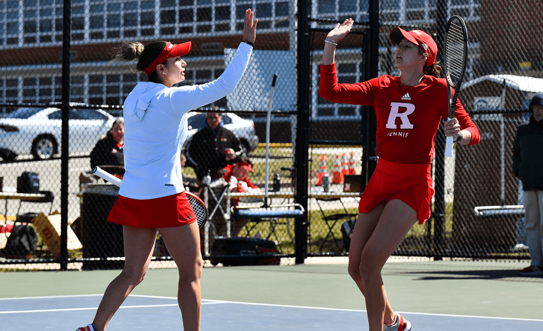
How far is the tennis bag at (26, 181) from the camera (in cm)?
1890.6
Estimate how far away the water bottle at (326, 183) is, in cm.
2190.6
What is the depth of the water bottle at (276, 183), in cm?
2240.6
